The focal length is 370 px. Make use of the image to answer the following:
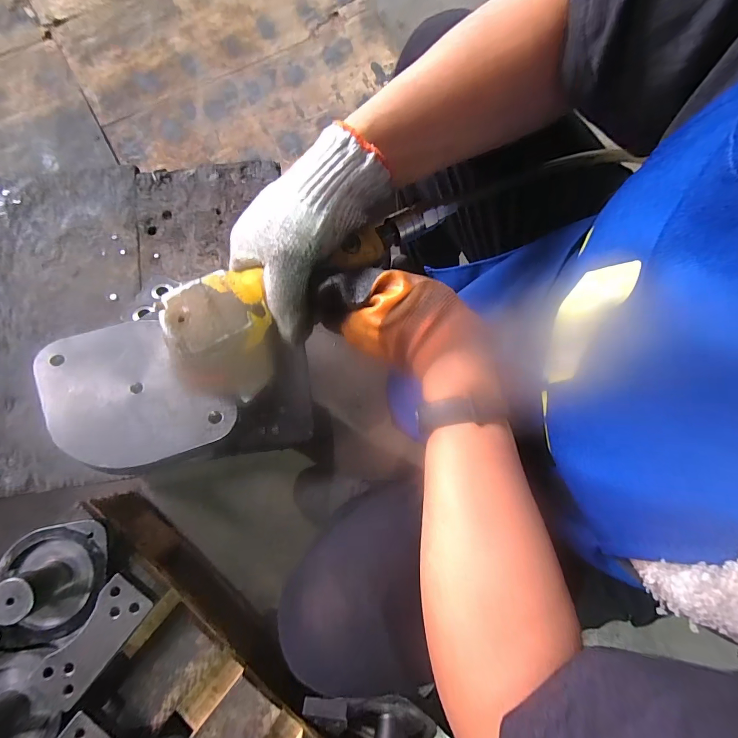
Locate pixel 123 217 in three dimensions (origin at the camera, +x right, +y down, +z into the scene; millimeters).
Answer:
(-291, -180, 434)

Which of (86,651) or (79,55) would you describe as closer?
(86,651)

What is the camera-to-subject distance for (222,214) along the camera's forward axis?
1.478 feet

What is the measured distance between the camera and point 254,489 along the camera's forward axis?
70.2 centimetres

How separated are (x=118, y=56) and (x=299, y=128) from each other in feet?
1.209

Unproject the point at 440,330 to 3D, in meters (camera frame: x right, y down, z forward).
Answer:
(0.045, -0.024, 0.229)

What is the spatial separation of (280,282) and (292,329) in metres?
0.033

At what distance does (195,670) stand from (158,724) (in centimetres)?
6.8

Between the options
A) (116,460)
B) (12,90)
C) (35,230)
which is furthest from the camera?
(12,90)

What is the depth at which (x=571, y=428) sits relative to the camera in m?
0.199

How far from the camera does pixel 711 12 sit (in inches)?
6.95

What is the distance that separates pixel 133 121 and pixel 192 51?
184 mm

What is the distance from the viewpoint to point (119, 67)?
700 millimetres

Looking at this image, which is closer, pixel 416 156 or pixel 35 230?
pixel 416 156

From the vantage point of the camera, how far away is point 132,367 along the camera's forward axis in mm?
323

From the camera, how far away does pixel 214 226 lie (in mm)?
448

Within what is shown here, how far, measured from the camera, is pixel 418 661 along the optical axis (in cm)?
23.0

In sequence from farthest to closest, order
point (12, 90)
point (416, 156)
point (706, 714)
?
point (12, 90), point (416, 156), point (706, 714)

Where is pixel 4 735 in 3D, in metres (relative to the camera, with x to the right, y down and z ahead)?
(-0.427, 0.430, 0.430)

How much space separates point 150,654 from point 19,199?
24.06 inches

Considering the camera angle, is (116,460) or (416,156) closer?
(416,156)

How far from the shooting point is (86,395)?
11.90 inches

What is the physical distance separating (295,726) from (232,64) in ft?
3.656
